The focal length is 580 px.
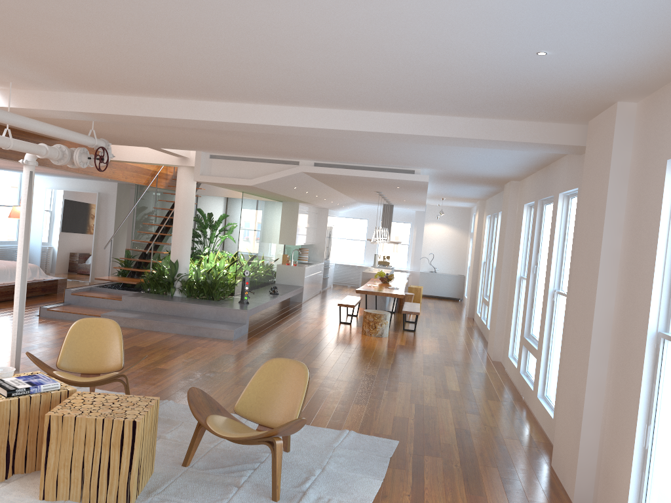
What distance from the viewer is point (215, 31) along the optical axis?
3253 mm

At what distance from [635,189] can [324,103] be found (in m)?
2.45

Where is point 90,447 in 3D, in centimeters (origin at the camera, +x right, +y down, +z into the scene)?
(-145, 115, 343)

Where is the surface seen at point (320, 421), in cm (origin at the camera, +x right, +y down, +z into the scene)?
(-14, 155, 529)

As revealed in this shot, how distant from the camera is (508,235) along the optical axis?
865 cm

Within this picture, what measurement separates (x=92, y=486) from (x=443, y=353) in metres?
6.33

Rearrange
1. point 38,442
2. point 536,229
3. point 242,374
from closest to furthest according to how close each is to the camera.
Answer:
point 38,442 → point 242,374 → point 536,229

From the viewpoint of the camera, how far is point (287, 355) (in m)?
7.79

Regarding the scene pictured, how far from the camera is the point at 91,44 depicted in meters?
3.74

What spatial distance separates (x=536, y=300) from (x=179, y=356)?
4405 mm

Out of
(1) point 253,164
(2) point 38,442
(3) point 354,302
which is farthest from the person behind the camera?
(3) point 354,302

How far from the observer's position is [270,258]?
12.8 metres

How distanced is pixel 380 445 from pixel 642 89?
3264mm

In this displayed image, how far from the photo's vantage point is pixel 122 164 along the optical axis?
10708 mm

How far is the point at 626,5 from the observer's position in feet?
7.92

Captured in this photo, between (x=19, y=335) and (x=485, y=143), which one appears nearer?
(x=485, y=143)

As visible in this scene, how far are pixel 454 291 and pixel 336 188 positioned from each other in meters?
7.13

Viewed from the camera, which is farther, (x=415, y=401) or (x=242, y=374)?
(x=242, y=374)

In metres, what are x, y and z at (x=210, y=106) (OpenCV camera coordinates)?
(-1.13, -1.31, 5.24)

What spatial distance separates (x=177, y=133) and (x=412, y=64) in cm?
406

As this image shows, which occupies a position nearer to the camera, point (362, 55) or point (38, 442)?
point (362, 55)

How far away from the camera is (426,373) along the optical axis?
752 centimetres

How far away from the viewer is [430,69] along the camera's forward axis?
3591mm
